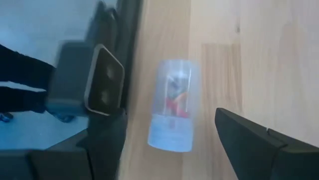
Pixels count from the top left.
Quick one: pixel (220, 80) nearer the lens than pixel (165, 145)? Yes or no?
No.
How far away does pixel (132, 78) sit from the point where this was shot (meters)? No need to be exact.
0.15 m.
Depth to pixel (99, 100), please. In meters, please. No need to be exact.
0.10 m.
